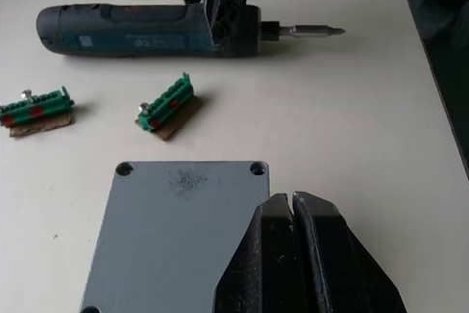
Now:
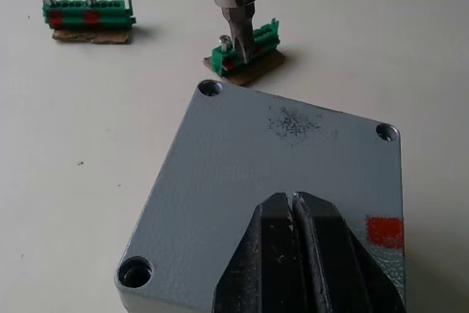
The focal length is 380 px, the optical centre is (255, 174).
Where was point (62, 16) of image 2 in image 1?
[13, 117]
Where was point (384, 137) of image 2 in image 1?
[257, 171]
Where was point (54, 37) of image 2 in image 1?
[11, 135]
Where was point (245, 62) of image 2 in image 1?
[167, 116]
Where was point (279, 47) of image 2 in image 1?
[195, 93]
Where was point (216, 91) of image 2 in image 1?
[130, 169]
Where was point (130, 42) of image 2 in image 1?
[74, 122]
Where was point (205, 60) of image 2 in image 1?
[136, 121]
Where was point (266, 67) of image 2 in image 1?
[188, 113]
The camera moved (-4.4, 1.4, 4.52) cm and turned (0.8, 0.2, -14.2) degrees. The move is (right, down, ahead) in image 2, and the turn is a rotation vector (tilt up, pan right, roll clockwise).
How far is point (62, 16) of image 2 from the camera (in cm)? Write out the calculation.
Same point in image 1: (13, 117)
Lens distortion: small
Without the rotation = (13, 117) rotated by (-0.8, -0.2, 14.2) degrees = (33, 65)
Shift in y = 65 - 16 = 49 px
Pixels from centre = 65 - 174 = -109 px
Depth = (focal length · move down - pixels from centre · move ahead) / shift = (380 · 1.4 - (-109) · 4.52) / 49 = (532 - (-492.68)) / 49 = 1024.68 / 49 = 20.9 cm
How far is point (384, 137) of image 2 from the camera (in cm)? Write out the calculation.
Same point in image 1: (257, 171)
Lens distortion: small
Without the rotation = (257, 171) rotated by (-0.8, -0.2, 14.2) degrees = (256, 177)
Shift in x = 256 - 384 = -128 px
Pixels from centre = 256 - 255 = 1 px
Depth = (focal length · move right - pixels from centre · move ahead) / shift = (380 · (-4.4) - 1 · 4.52) / (-128) = (-1672 - 4.52) / (-128) = -1676.52 / (-128) = 13.1 cm
